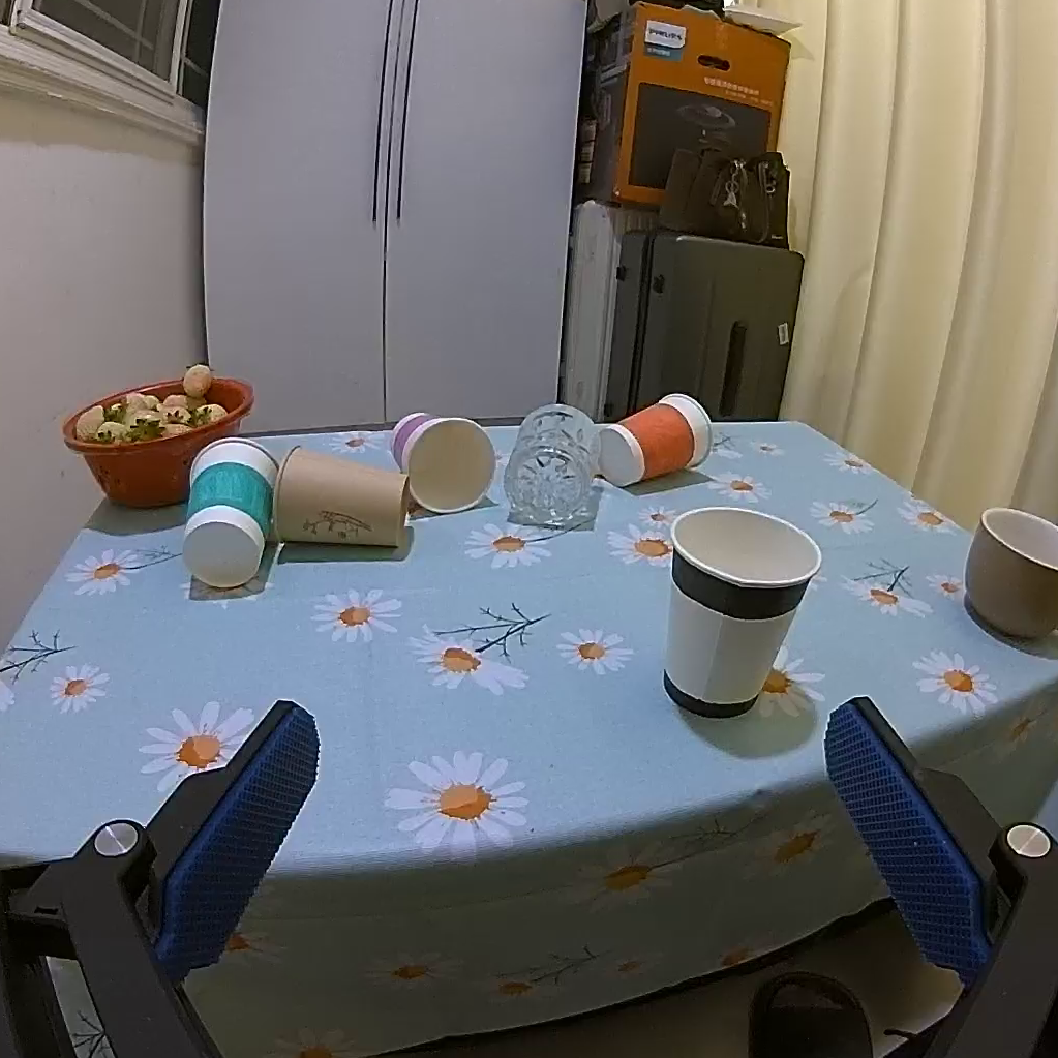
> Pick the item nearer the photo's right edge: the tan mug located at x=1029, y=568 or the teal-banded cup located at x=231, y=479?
the tan mug
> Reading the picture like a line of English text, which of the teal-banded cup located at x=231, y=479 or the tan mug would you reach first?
the teal-banded cup
